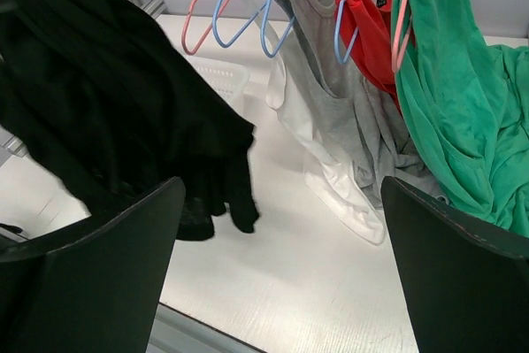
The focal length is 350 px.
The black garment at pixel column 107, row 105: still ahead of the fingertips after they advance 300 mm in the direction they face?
nope

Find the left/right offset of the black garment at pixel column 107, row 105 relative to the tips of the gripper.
6.4 in to the left

